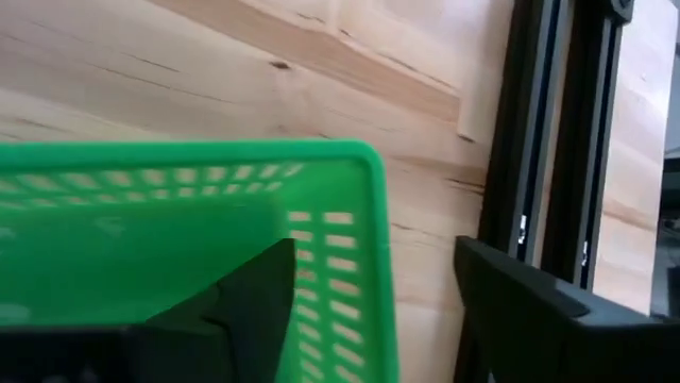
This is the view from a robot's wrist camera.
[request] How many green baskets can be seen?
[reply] One green basket.
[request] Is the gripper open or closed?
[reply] The gripper is open, with a clear gap between its two fingers.
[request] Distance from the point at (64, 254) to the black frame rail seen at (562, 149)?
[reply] Going straight from the black frame rail seen at (562, 149) to the point at (64, 254) covers 26.2cm.
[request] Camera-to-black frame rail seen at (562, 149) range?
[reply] The estimated depth of the black frame rail seen at (562, 149) from the camera is 22.2cm.
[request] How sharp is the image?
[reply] Somewhat blurry, especially up close.
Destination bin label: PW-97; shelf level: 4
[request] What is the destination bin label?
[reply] The destination bin label is PW-97.
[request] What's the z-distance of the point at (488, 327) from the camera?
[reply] The depth of the point at (488, 327) is 8.6cm.
